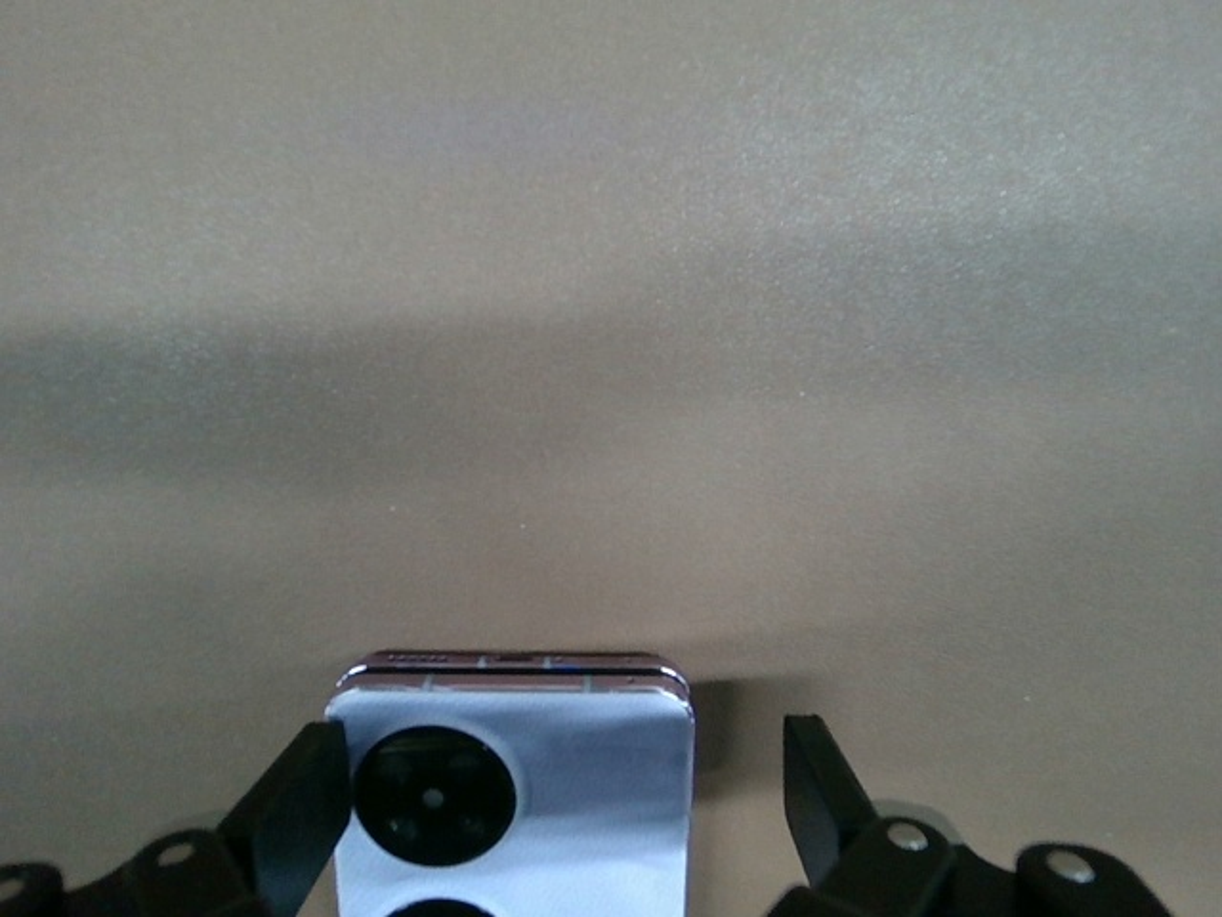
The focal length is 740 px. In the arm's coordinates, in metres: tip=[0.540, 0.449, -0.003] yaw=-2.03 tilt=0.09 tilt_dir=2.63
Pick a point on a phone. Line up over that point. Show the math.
Phone: at (512, 803)
Going straight down, the gripper lands at: (567, 730)
Gap right in the image ≈ -0.010 m
Gap up in the image ≈ -0.005 m
Image right, in the arm's axes = (cos(yaw), sin(yaw)) = (cos(-2.03), sin(-2.03)) = (-0.443, -0.896)
Image up, in the arm's axes = (-sin(yaw), cos(yaw)) = (0.896, -0.443)
Move = gap right · image right + gap up · image up = -0.010 · (-0.443, -0.896) + (-0.005) · (0.896, -0.443) = (0.000, 0.011) m
New position = tip + move = (0.540, 0.449) + (0.000, 0.011) = (0.540, 0.460) m
Distance to move = √(0.000² + 0.011²) = 0.011 m
Already lined up (within 0.02 m)? 0.011 < 0.02, so yes
